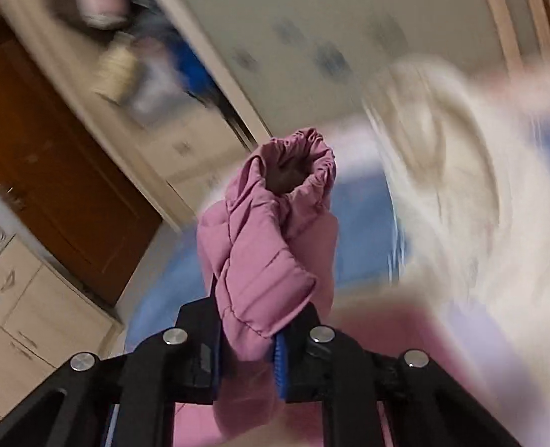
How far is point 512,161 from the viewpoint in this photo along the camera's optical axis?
0.897 ft

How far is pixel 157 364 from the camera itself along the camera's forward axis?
0.07 m

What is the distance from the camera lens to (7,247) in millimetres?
1013

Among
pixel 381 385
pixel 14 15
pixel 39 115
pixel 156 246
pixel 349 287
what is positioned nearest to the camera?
pixel 381 385

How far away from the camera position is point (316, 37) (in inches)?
26.32

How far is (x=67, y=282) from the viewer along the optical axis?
1.26 m

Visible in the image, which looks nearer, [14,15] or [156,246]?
[14,15]

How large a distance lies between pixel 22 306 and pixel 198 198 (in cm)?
99.1

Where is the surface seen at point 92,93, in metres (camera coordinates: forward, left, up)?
(0.970, 0.705, 0.496)

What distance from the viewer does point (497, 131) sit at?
0.929 feet

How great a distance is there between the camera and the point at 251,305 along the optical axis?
9.1cm

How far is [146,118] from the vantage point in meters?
1.07

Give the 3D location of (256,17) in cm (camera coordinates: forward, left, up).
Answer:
(65.6, 3.8, 51.6)

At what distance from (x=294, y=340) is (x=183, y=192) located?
125.8 cm

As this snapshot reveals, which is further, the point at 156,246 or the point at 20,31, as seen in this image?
the point at 156,246

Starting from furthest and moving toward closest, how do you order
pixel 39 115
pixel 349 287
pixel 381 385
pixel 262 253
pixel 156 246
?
1. pixel 156 246
2. pixel 39 115
3. pixel 349 287
4. pixel 262 253
5. pixel 381 385

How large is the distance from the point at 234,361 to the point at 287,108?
831mm

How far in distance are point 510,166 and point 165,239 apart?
2046mm

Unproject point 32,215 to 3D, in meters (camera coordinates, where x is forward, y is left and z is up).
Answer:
(1.325, 1.332, 0.014)

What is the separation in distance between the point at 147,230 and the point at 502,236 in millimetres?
2176

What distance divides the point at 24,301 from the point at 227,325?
59.26 inches

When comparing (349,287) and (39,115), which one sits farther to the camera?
(39,115)

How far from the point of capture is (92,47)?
3.120 ft
